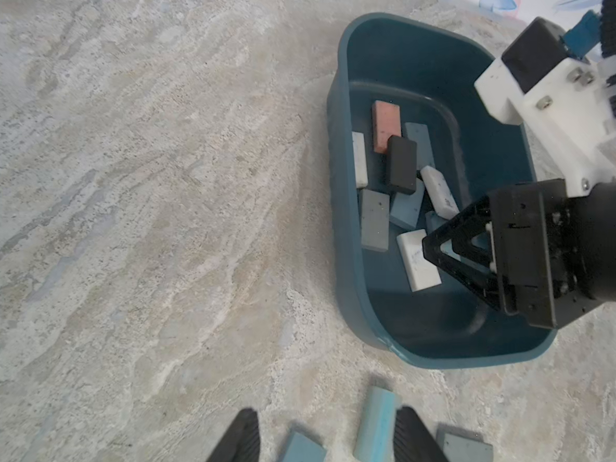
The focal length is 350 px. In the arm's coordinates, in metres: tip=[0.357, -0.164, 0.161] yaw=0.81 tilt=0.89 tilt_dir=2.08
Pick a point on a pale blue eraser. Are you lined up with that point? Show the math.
Pale blue eraser: at (403, 215)
Spot straight below the gripper: (250, 388)
Error right in the picture ≈ 0.113 m
Error up in the picture ≈ 0.120 m
Picture right, in the arm's axes = (cos(yaw), sin(yaw)) = (cos(0.81), sin(0.81)) = (0.689, 0.724)
Picture up, in the arm's axes = (-sin(yaw), cos(yaw)) = (-0.724, 0.689)
Move = error right * picture right + error up * picture up = 0.113 * (0.689, 0.724) + 0.120 * (-0.724, 0.689) = (-0.009, 0.164) m
Target = tip + move = (0.357, -0.164) + (-0.009, 0.164) = (0.348, 0.000) m
Distance to move = sqrt((-0.009)^2 + 0.164^2) = 0.164 m
Lined up (within 0.02 m)? 0.164 >= 0.02, so no
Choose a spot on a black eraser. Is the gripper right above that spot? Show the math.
Black eraser: at (400, 146)
Spot straight below the gripper: (250, 388)
Error right in the picture ≈ 0.107 m
Error up in the picture ≈ 0.173 m
Picture right, in the arm's axes = (cos(yaw), sin(yaw)) = (cos(0.81), sin(0.81)) = (0.689, 0.724)
Picture up, in the arm's axes = (-sin(yaw), cos(yaw)) = (-0.724, 0.689)
Move = error right * picture right + error up * picture up = 0.107 * (0.689, 0.724) + 0.173 * (-0.724, 0.689) = (-0.052, 0.197) m
Target = tip + move = (0.357, -0.164) + (-0.052, 0.197) = (0.305, 0.033) m
Distance to move = sqrt((-0.052)^2 + 0.197^2) = 0.204 m
Lined up (within 0.02 m)? 0.204 >= 0.02, so no
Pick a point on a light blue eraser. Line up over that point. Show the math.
Light blue eraser: at (372, 449)
Spot straight below the gripper: (250, 388)
Error right in the picture ≈ 0.079 m
Error up in the picture ≈ -0.035 m
Picture right, in the arm's axes = (cos(yaw), sin(yaw)) = (cos(0.81), sin(0.81)) = (0.689, 0.724)
Picture up, in the arm's axes = (-sin(yaw), cos(yaw)) = (-0.724, 0.689)
Move = error right * picture right + error up * picture up = 0.079 * (0.689, 0.724) + (-0.035) * (-0.724, 0.689) = (0.080, 0.033) m
Target = tip + move = (0.357, -0.164) + (0.080, 0.033) = (0.437, -0.131) m
Distance to move = sqrt(0.080^2 + 0.033^2) = 0.087 m
Already lined up (within 0.02 m)? 0.087 >= 0.02, so no
